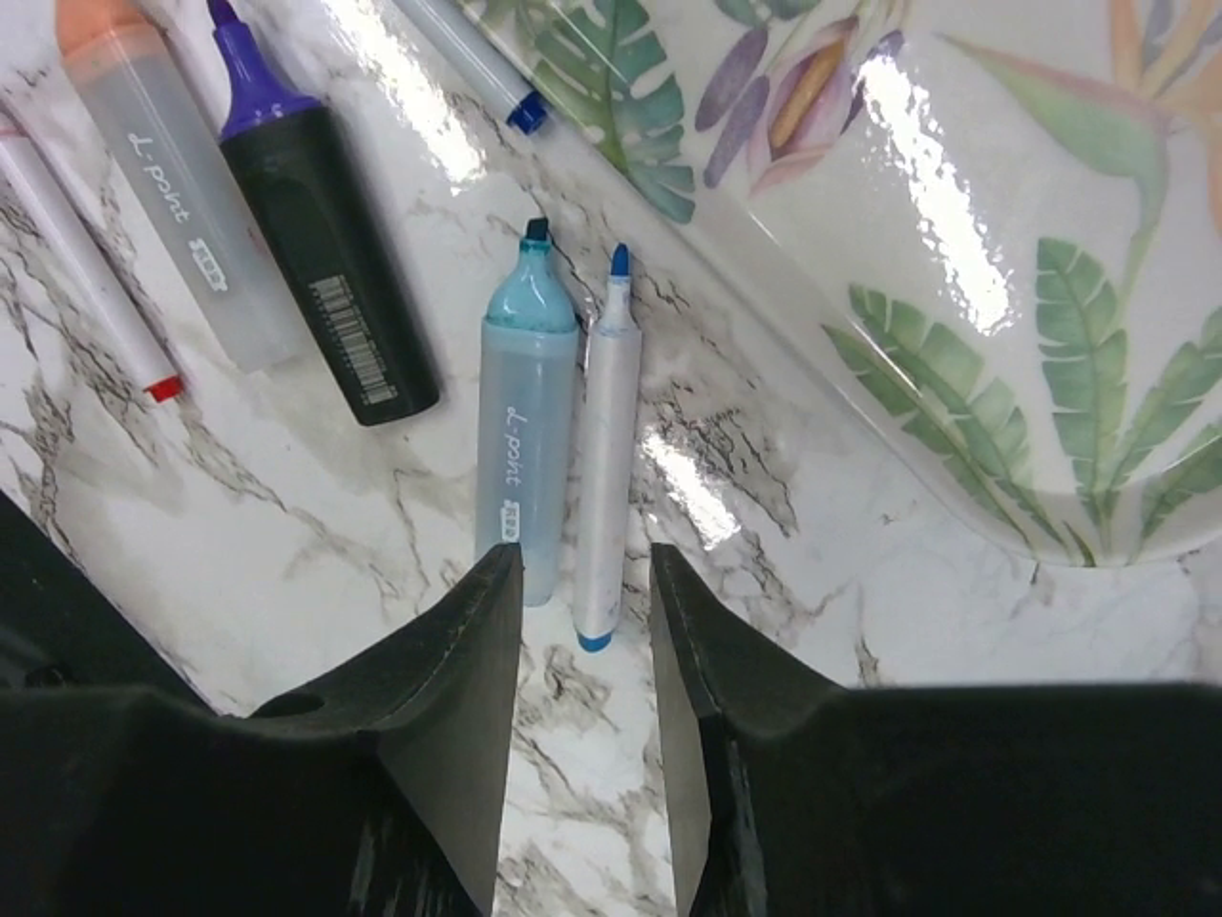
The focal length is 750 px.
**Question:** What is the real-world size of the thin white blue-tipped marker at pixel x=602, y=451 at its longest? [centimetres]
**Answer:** 11.0

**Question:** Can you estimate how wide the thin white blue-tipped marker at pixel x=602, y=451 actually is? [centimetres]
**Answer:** 1.4

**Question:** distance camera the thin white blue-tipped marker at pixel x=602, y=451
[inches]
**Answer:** 7.7

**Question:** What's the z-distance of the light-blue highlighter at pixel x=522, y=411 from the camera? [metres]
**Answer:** 0.183

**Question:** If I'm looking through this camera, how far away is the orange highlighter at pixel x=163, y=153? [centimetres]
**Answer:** 17.1

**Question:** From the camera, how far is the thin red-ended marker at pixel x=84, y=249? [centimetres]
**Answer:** 19.3

